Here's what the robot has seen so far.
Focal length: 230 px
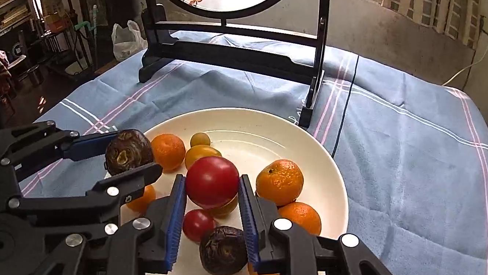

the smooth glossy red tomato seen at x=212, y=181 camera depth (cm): 11.1
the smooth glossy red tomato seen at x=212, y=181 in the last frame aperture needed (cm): 2.7
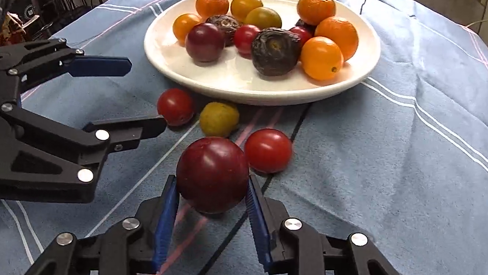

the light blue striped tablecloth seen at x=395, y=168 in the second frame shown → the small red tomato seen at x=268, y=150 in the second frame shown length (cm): 10.4
